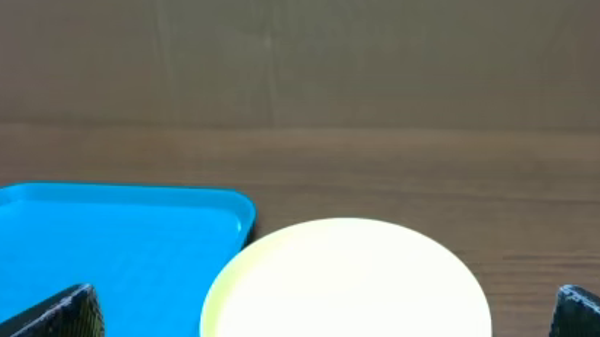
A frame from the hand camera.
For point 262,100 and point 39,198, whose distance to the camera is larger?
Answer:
point 262,100
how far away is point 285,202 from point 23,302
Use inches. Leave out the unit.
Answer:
9.2
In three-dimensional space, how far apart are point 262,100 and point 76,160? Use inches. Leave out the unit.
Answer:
9.8
